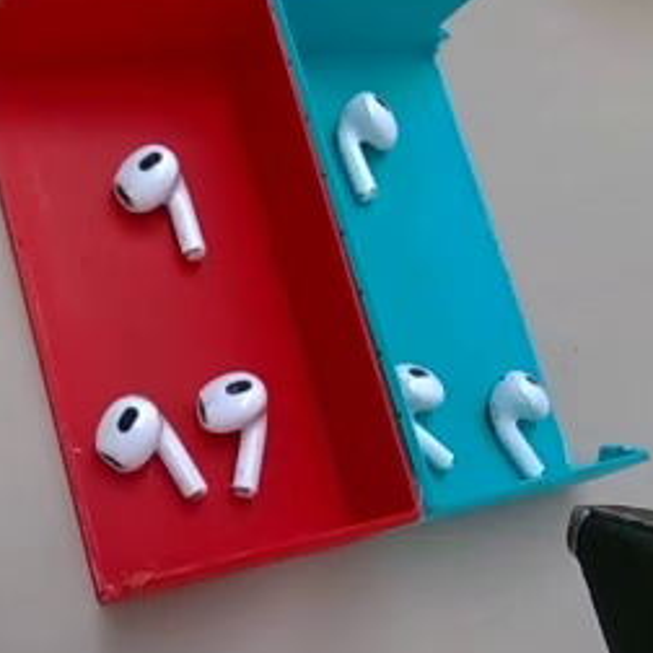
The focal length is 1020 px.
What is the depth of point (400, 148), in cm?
30.5
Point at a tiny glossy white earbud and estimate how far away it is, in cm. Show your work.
Pixel: (369, 120)
Edge pixels: (367, 94), (367, 200)
Size in pixels = 200 - 94 = 106 px
Real size ~ 3.0 cm
Depth = focal length * real size / size in pixels = 1020 * 3.0 / 106 = 28.9 cm
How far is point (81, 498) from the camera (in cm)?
24.5
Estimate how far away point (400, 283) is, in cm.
29.3
